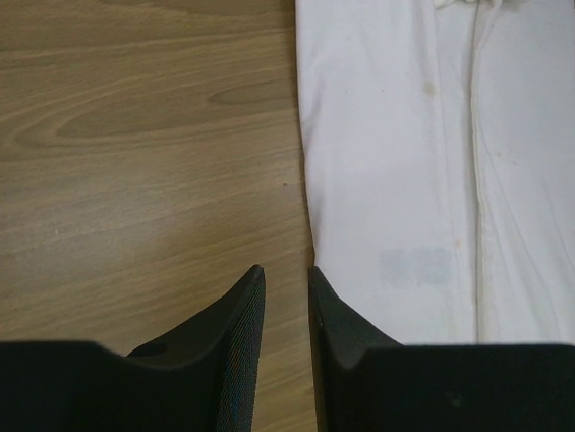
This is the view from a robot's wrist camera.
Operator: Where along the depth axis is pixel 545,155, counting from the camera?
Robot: 12.9 inches
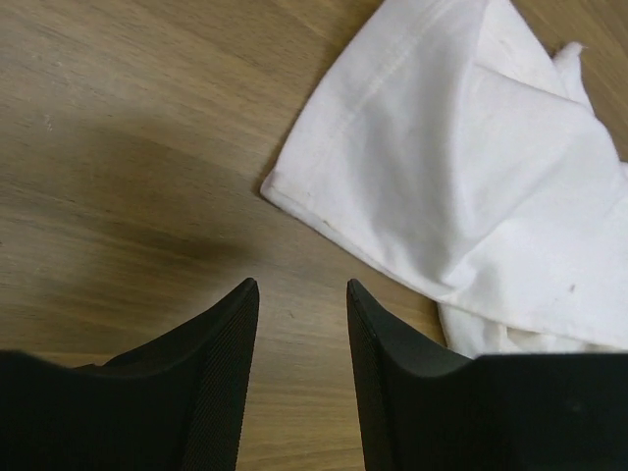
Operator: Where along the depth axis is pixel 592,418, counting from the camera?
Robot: 1.2 inches
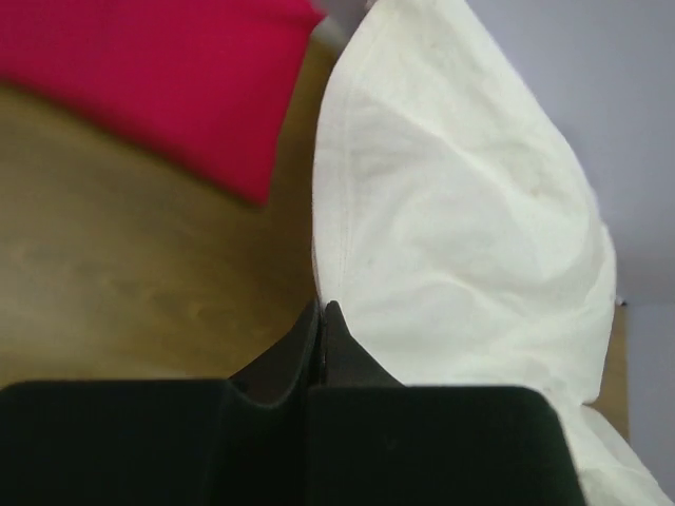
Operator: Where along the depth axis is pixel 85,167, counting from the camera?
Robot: 11.4 inches
